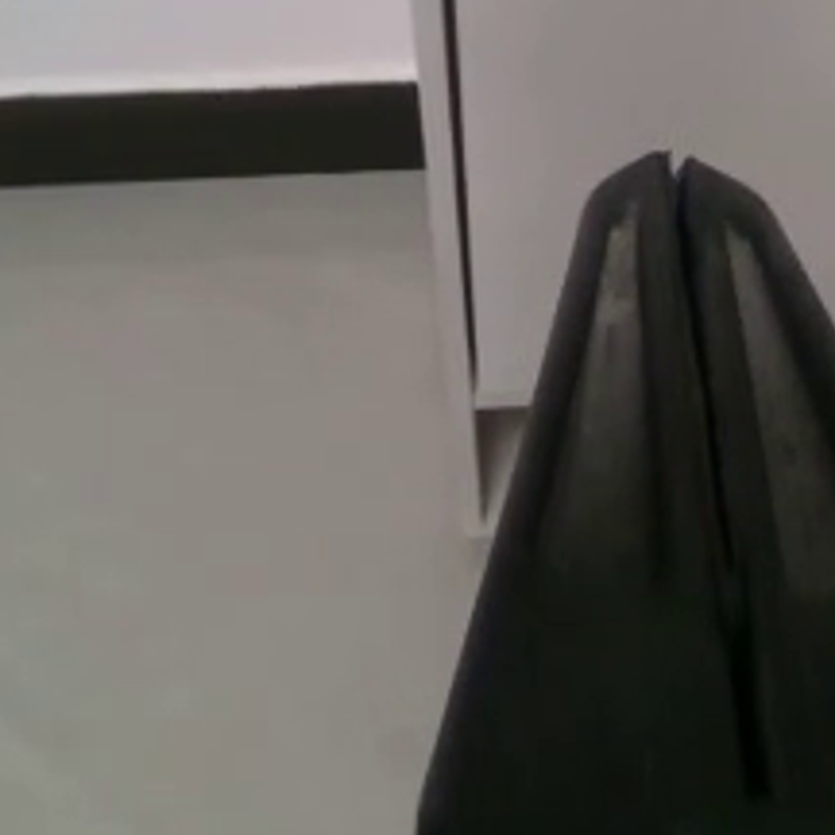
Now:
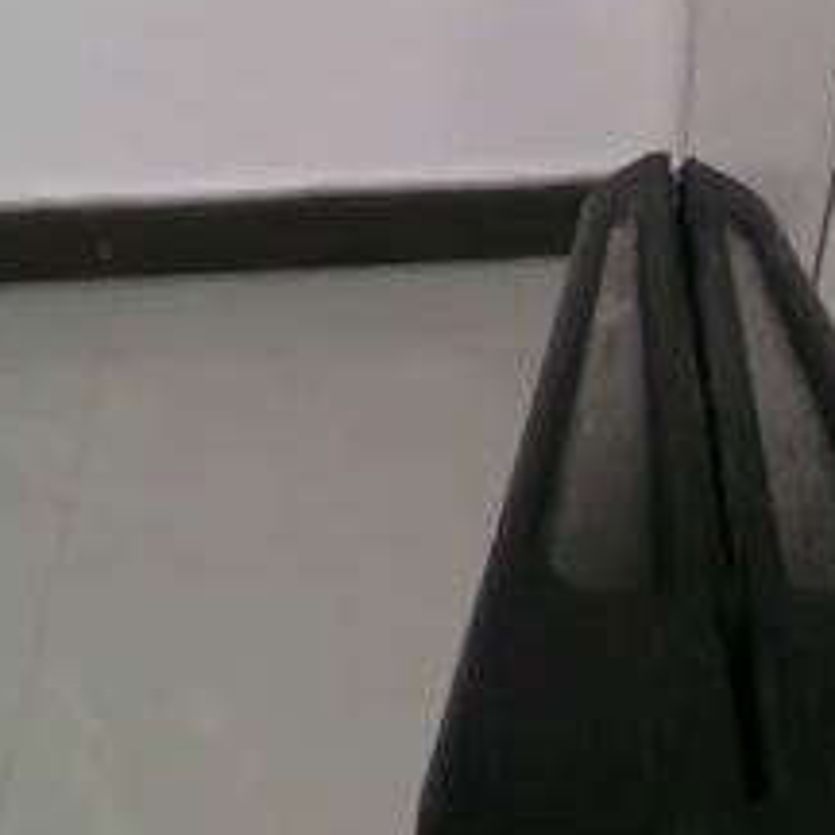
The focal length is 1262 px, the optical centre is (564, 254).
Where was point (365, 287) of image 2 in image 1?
[87, 205]
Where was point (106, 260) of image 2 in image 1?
out of view
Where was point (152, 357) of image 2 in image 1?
out of view
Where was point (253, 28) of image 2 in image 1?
out of view
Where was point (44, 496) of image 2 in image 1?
out of view
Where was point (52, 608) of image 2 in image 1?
out of view
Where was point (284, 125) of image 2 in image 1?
out of view
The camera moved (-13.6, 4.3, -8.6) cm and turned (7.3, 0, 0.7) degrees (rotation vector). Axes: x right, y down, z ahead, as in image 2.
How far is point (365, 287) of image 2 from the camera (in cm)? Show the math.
Same point in image 1: (87, 205)
Lens distortion: small
Without the rotation = (87, 205) rotated by (-7.3, 0, -0.7) degrees = (86, 372)
Shift in x = 86 - 365 = -279 px
Pixels from centre = 86 - 564 = -478 px
Depth = (focal length × move right - pixels from centre × move ahead) / shift = (1262 × (-13.6) - (-478) × (-8.6)) / (-279) = (-17163.2 - 4110.8) / (-279) = -21274 / (-279) = 76.3 cm
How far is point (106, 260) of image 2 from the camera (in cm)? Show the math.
Same point in image 1: out of view, so can't triangulate
Depth ≈ 73.2 cm
